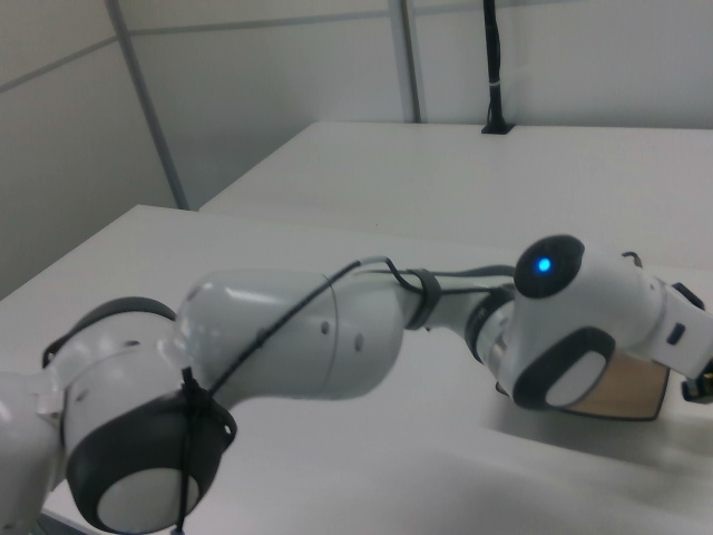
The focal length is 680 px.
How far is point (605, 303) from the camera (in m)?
0.625
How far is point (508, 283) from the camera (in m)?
0.727
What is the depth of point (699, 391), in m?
0.733
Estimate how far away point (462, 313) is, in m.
0.732
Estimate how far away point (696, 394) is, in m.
0.735
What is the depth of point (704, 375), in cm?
77.2
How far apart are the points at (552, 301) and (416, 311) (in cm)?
14.4
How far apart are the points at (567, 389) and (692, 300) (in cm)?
25.7
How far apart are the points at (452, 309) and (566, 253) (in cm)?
15.1
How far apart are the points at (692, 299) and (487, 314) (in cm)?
28.1
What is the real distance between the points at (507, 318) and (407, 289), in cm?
10.9
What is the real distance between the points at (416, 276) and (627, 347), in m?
0.225
